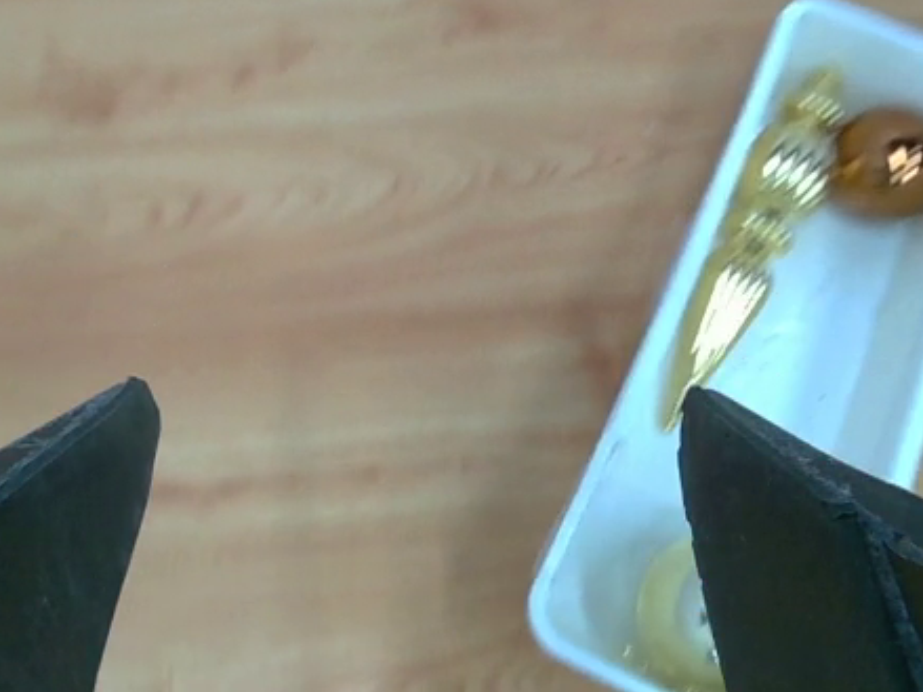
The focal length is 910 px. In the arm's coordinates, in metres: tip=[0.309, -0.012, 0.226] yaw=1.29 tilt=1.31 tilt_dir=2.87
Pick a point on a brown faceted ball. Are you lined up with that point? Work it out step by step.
Brown faceted ball: at (892, 150)
Where the gripper would land if it went straight down: (424, 573)
Error right in the picture: about 0.184 m
Error up in the picture: about 0.156 m
Picture right, in the arm's axes = (cos(yaw), sin(yaw)) = (cos(1.29), sin(1.29)) = (0.277, 0.961)
Picture up, in the arm's axes = (-sin(yaw), cos(yaw)) = (-0.961, 0.277)
Move = error right * picture right + error up * picture up = 0.184 * (0.277, 0.961) + 0.156 * (-0.961, 0.277) = (-0.099, 0.220) m
New position = tip + move = (0.309, -0.012) + (-0.099, 0.220) = (0.210, 0.208) m
Length of the move = sqrt((-0.099)^2 + 0.220^2) = 0.241 m
Lined up (within 0.02 m)? 0.241 >= 0.02, so no
